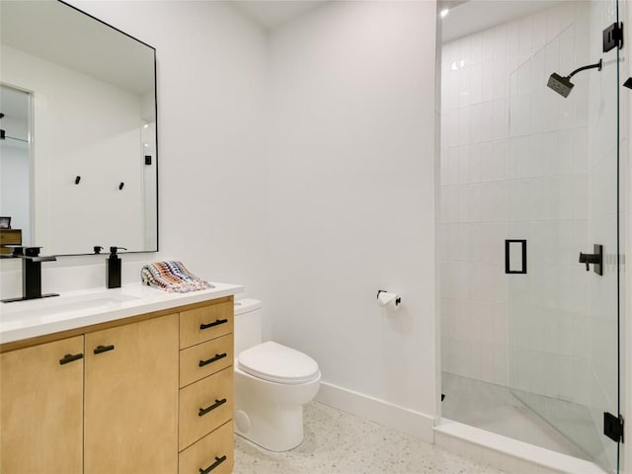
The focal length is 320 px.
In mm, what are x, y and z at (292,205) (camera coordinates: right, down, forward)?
(-173, -232, 2348)

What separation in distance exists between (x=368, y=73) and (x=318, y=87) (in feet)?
1.26

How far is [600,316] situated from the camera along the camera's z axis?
5.26ft

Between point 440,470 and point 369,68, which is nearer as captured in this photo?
point 440,470

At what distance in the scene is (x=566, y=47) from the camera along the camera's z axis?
6.02 feet

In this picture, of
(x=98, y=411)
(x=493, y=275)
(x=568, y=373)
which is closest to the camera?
(x=98, y=411)

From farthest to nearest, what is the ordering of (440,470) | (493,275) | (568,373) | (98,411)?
(493,275) → (568,373) → (440,470) → (98,411)

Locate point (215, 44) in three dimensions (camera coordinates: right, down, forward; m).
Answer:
(-0.65, -1.25, 2.05)

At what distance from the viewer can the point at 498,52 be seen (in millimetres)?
2398

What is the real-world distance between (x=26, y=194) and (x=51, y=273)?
34cm

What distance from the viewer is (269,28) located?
2432 millimetres

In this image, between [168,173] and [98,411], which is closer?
[98,411]

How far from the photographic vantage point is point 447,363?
264 cm

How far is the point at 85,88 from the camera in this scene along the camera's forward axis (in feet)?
4.90

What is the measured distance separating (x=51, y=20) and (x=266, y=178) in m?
1.41

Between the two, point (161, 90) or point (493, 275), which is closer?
point (161, 90)

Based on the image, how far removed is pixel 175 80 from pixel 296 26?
1056 millimetres

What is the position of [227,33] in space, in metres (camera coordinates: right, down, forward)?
(-0.60, -1.38, 2.13)

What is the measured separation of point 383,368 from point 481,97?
2.17 m

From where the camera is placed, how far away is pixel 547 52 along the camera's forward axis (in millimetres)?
1928

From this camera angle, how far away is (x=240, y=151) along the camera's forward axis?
223 cm

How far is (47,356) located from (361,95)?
2000mm

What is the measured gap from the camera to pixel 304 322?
2.30m
